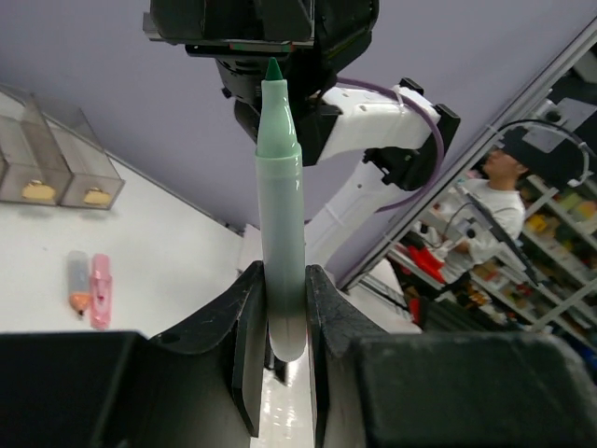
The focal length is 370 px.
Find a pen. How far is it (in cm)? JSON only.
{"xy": [280, 186], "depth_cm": 10.3}
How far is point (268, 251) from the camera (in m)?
0.114
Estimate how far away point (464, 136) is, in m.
0.776
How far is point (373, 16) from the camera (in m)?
0.264
